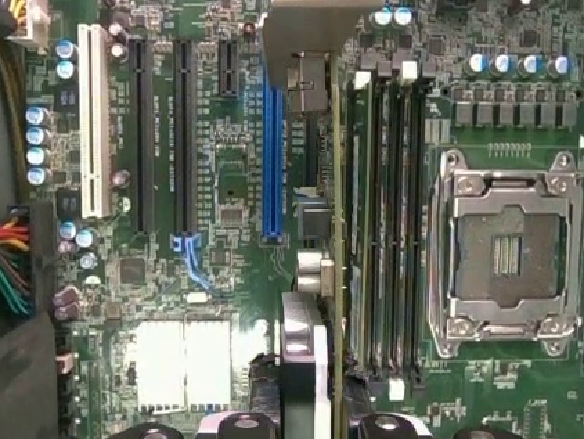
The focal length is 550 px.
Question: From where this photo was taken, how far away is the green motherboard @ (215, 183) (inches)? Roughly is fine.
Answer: Roughly 10 inches.

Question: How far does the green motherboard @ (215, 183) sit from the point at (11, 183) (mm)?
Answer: Straight line: 94 millimetres.

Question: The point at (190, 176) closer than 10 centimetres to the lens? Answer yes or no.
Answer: No.

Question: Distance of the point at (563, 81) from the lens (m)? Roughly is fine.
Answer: The point at (563, 81) sits about 0.26 metres away.

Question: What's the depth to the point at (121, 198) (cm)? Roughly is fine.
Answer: Maybe 26 centimetres.

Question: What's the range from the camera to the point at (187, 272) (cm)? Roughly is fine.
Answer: It's 26 centimetres away.

